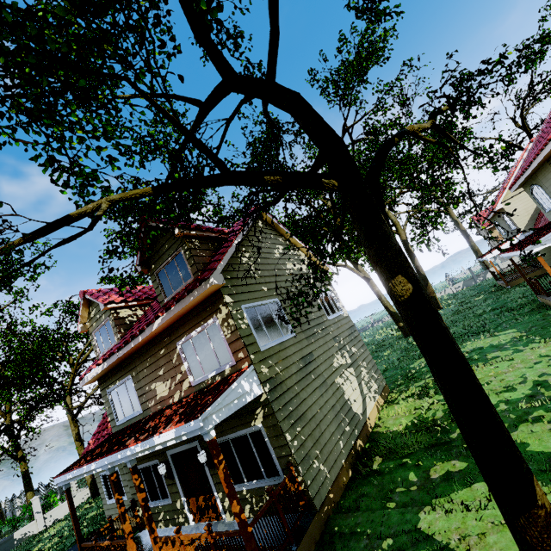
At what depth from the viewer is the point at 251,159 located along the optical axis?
448 inches

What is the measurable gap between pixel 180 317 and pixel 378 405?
861cm

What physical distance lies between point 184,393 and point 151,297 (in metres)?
5.20

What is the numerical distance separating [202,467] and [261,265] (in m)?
6.54

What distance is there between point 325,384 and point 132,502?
27.7ft

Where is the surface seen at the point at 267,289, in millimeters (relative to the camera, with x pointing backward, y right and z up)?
(-9367, -278, -483)

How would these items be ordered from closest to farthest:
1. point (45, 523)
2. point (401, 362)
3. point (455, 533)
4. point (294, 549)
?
point (455, 533) → point (294, 549) → point (401, 362) → point (45, 523)

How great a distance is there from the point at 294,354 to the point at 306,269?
5025 millimetres

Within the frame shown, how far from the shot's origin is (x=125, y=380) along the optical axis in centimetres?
1026

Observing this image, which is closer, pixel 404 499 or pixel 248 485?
pixel 404 499

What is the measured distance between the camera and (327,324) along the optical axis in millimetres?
11469

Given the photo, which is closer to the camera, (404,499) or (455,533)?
(455,533)

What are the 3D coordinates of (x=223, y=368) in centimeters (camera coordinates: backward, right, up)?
(-758, -143, -255)

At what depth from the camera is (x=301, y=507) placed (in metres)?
6.20

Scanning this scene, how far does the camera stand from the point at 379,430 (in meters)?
9.48

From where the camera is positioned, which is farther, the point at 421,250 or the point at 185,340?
the point at 185,340

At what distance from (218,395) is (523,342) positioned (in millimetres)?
12054

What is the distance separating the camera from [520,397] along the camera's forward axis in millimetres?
7391

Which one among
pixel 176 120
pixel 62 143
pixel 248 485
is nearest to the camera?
pixel 176 120

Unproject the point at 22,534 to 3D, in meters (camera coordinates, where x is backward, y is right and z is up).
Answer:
(-18.45, -16.92, -17.33)

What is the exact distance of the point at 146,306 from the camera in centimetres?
1186

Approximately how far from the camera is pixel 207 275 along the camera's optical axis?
7.21 m

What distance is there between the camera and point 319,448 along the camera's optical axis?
7.29 metres
